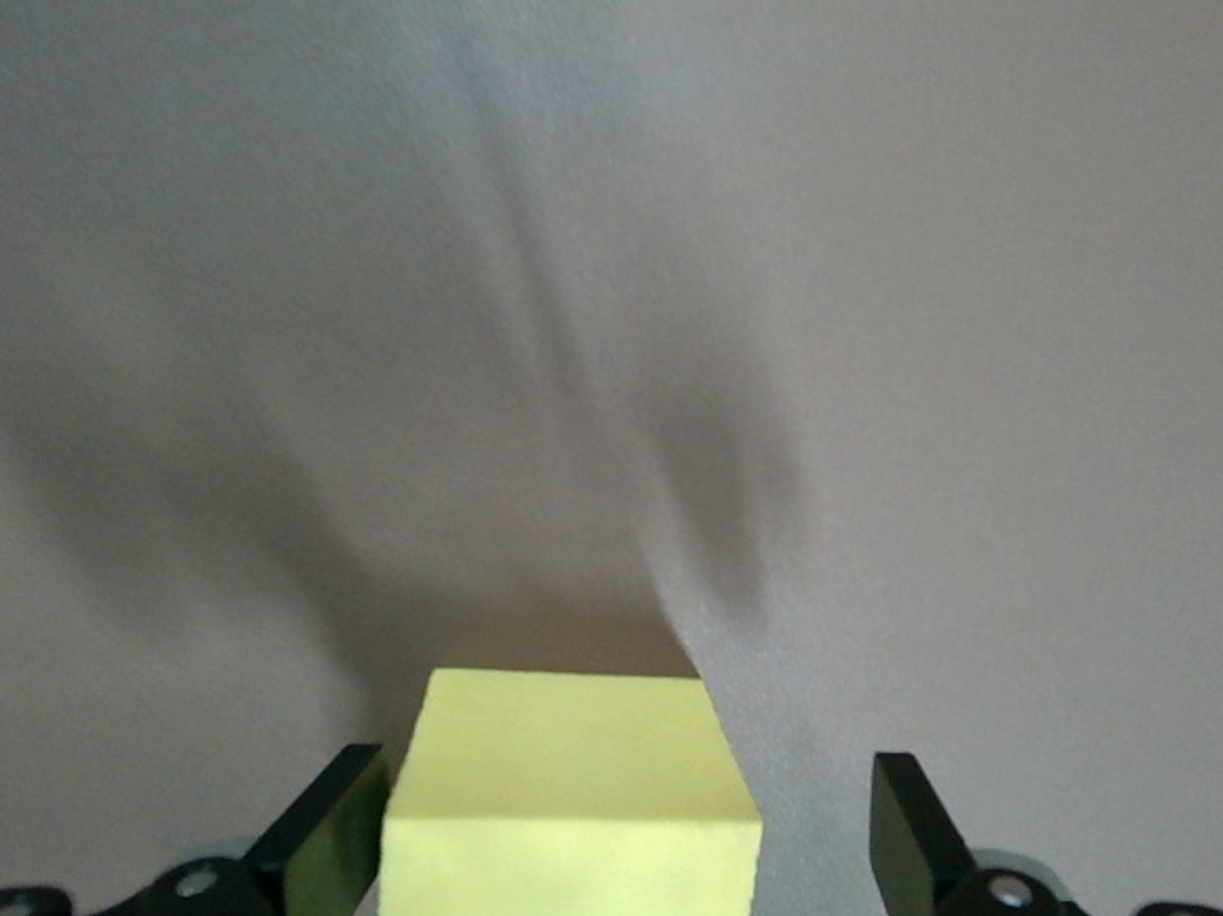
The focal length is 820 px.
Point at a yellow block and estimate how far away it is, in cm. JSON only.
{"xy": [576, 823], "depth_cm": 13.3}
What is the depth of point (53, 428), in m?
0.163
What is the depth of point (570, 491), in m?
0.183
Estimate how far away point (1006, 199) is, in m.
0.185
